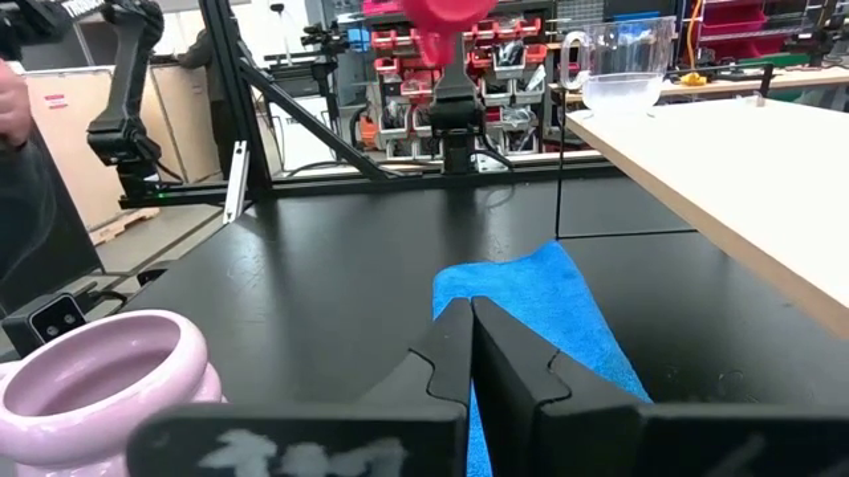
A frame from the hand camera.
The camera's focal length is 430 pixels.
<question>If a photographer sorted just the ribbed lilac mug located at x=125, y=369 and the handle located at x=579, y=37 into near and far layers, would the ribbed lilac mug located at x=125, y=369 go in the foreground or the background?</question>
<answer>the foreground</answer>
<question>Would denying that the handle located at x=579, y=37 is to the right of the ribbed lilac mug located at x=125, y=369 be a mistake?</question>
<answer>yes</answer>
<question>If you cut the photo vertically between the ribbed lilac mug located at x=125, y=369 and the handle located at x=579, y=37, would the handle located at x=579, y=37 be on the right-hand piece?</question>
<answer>yes</answer>
